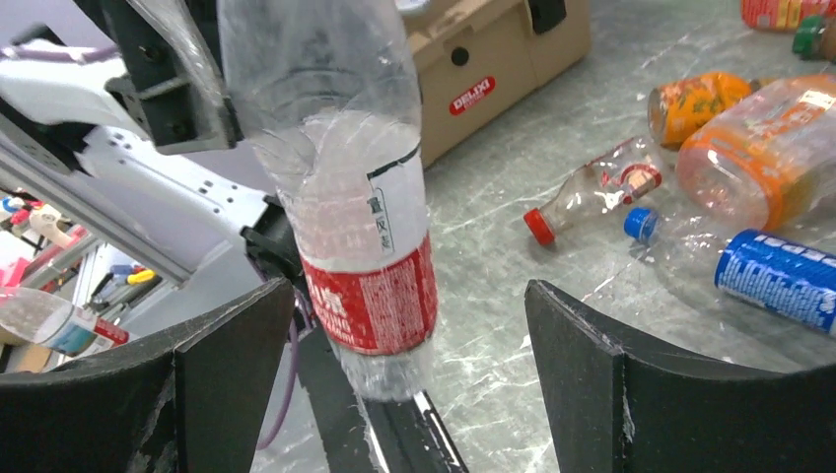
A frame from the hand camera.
[request] Which direction of camera yaw, left or right, would take the blue cap at pixel [640, 222] farther from the middle of the image?
[reply] Left.
[request] Sorting the image centre and the big orange bottle at pixel [756, 163] by x ascending, which comes first, the object or the centre?
[reply] The centre.
[request] Is the claim 'the big orange bottle at pixel [756, 163] is not on the left side of the photo' correct?
[reply] Yes.
